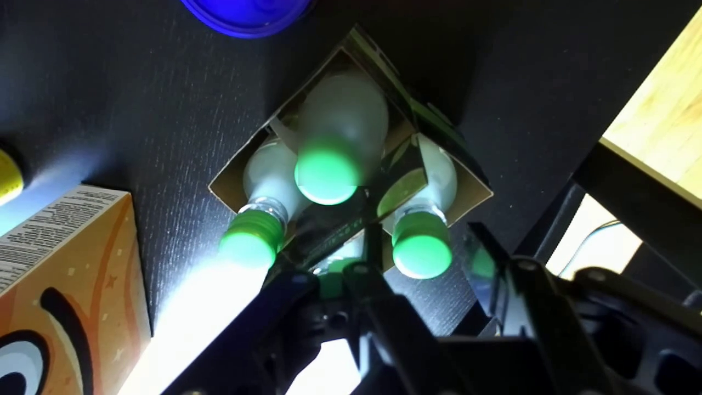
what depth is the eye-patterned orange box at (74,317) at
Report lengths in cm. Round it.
30 cm
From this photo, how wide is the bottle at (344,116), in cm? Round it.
4 cm
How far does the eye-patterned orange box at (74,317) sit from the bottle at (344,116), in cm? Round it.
27 cm
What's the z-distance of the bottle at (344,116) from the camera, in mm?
190 mm
